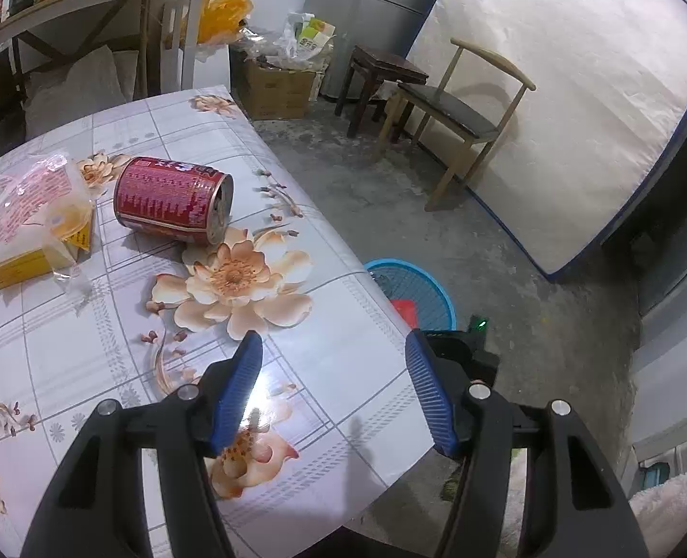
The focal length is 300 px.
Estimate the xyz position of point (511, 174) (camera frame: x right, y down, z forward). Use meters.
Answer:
(0.826, -0.497, 1.205)

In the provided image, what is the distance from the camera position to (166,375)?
0.539ft

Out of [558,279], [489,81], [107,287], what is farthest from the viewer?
[558,279]

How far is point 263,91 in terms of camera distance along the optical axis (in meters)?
1.131

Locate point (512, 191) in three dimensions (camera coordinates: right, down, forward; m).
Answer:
(0.836, -0.421, 1.228)

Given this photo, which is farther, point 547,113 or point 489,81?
point 489,81

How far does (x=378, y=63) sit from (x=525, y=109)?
73.0 centimetres

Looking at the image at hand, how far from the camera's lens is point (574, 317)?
1.149 meters

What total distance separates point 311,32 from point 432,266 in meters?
1.491

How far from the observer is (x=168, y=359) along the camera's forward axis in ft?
0.560

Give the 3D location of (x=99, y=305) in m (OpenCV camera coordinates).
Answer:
(-0.188, 0.024, 0.169)

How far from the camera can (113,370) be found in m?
0.150

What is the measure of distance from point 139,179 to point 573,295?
179.4 cm

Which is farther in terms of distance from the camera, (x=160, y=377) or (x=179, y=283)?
(x=179, y=283)

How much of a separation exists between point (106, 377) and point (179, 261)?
4.44 inches

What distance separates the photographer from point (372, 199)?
44.24 inches

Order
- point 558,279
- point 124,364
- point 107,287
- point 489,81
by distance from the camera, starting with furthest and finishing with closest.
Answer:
point 558,279 → point 489,81 → point 107,287 → point 124,364

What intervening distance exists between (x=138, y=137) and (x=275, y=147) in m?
0.953

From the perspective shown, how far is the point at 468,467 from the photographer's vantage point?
5.2 centimetres

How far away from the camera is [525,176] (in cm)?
115.2

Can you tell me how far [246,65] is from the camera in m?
1.130

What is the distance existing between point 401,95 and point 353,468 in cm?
122.0
